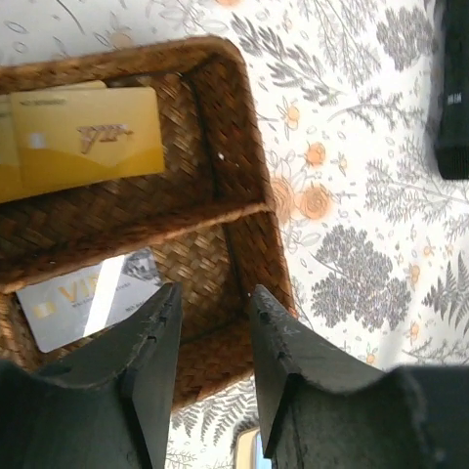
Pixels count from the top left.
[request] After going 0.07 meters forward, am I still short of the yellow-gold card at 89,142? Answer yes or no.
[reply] yes
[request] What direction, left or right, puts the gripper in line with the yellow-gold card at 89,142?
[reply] left
